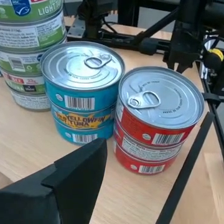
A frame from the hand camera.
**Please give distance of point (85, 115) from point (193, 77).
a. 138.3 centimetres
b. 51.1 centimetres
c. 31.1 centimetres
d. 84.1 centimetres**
b. 51.1 centimetres

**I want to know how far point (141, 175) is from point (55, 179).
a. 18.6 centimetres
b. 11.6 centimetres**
a. 18.6 centimetres

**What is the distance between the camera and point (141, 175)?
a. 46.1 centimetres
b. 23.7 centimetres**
b. 23.7 centimetres

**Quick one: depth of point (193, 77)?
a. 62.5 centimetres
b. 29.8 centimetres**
a. 62.5 centimetres

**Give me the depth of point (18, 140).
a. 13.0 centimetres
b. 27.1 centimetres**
b. 27.1 centimetres

